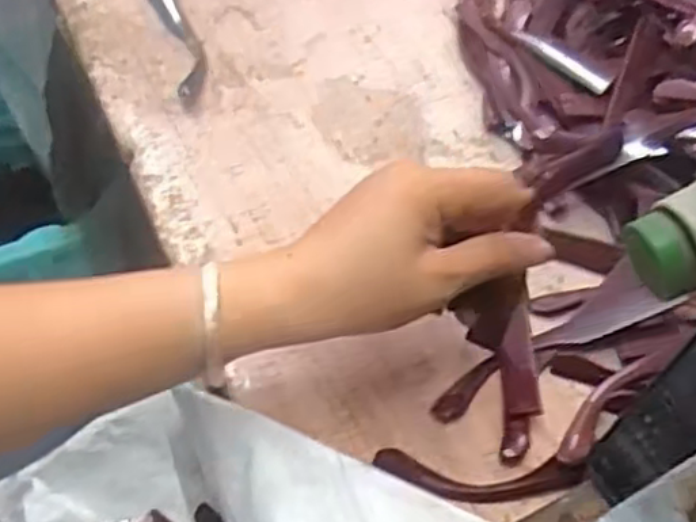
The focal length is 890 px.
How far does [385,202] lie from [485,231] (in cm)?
5.4

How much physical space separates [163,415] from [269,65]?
246 mm

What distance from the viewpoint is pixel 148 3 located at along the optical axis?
0.656 meters

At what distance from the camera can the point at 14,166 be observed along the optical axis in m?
1.509

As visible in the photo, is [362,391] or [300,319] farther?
[362,391]

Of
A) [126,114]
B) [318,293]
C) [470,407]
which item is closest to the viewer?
[318,293]

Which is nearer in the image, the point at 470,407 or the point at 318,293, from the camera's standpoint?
the point at 318,293

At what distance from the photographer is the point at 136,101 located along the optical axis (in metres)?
0.600

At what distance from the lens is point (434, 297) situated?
40.1 centimetres

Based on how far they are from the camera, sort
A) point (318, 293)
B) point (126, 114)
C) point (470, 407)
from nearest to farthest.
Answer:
point (318, 293), point (470, 407), point (126, 114)

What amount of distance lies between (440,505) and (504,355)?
0.085m

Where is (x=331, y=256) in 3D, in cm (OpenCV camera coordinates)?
(-0.7, -0.3, 39.5)

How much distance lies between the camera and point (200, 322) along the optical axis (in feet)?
1.305

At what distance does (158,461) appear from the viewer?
582 millimetres

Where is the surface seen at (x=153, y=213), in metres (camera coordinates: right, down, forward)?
(-0.118, -0.030, 0.545)

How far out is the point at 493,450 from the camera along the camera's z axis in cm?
44.6

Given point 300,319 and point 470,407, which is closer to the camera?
point 300,319

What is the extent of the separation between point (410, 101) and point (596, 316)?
0.657 ft

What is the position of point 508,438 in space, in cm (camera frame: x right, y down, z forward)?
(7.8, 8.4, 44.5)

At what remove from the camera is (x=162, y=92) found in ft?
1.985

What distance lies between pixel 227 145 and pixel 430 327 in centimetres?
19.1

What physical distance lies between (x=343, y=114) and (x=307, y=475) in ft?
0.839

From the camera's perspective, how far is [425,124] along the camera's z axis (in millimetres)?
575
